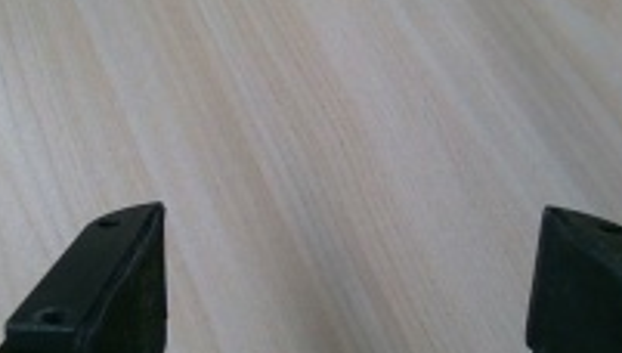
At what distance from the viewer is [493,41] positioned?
18.8 cm

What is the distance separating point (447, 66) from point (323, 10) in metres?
0.038

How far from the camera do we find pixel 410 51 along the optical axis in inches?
7.40

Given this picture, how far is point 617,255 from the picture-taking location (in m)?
0.085

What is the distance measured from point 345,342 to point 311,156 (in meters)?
0.049

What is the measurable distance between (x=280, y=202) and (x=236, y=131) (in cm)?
2.3

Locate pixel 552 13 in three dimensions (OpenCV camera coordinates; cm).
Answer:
(6.7, -4.5, 19.0)

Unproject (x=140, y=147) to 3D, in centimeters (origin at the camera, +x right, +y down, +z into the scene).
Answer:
(-4.6, -0.8, 18.1)

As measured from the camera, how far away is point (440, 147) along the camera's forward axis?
0.588 feet

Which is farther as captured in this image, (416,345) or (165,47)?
(165,47)

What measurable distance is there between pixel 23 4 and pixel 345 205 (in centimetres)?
11.2

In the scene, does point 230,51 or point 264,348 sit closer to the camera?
point 264,348

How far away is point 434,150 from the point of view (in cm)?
17.9

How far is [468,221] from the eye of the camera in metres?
0.173

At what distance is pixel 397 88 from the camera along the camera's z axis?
185 mm

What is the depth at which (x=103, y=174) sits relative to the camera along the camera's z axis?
179 mm

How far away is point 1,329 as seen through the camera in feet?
0.548

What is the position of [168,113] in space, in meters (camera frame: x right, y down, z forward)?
(-0.039, -0.017, 0.184)

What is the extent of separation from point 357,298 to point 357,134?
4.4 centimetres

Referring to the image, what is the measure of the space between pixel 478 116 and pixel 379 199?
0.116 ft
